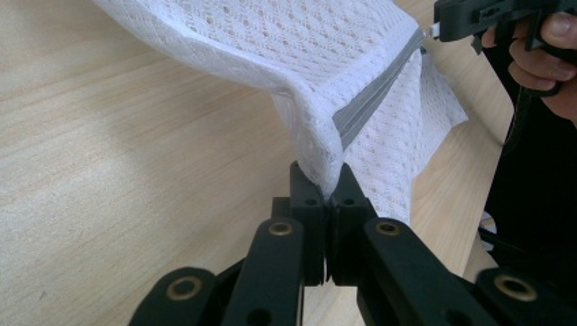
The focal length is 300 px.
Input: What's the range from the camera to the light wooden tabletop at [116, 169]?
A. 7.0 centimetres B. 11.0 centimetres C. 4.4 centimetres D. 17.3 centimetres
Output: B. 11.0 centimetres
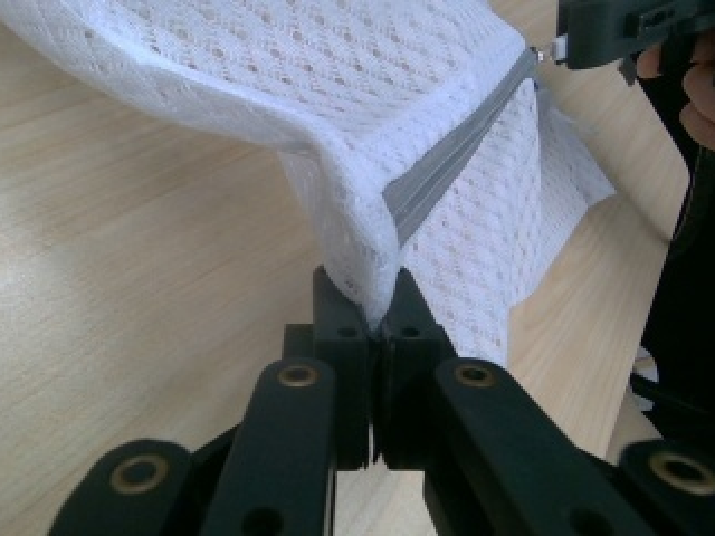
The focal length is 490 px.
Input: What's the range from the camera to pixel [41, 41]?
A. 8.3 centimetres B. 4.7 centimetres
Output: A. 8.3 centimetres
